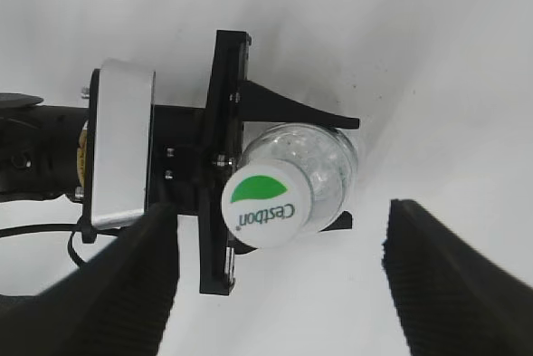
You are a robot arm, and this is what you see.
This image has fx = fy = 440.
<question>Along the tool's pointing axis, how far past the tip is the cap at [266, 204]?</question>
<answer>3.1 centimetres</answer>
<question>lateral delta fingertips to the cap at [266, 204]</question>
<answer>0.5 centimetres to the left</answer>
